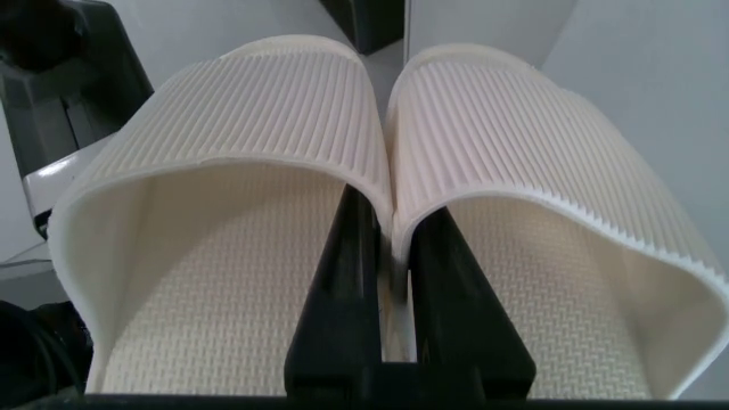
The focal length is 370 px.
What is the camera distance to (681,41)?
0.408 m

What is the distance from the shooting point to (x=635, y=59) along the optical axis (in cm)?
42.4

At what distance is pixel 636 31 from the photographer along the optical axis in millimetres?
426

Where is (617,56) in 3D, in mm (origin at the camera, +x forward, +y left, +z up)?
(431, -299, 174)

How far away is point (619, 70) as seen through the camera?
16.90 inches

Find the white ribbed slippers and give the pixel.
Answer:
(262,136)

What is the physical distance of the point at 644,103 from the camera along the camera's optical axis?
0.414 meters

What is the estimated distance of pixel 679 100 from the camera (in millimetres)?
401

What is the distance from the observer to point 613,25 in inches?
17.09

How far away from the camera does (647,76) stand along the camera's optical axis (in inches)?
16.41
